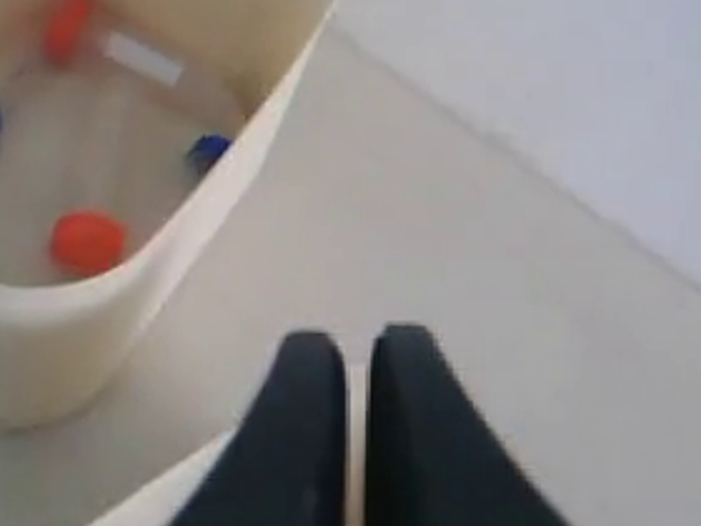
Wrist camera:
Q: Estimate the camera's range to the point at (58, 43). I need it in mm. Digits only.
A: 677
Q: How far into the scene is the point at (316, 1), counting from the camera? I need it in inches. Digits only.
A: 22.6
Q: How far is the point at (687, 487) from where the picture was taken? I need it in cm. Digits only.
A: 65.6
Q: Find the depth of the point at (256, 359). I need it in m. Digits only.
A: 0.636
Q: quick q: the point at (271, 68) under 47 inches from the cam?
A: Yes
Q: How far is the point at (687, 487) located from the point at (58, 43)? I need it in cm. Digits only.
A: 40.9
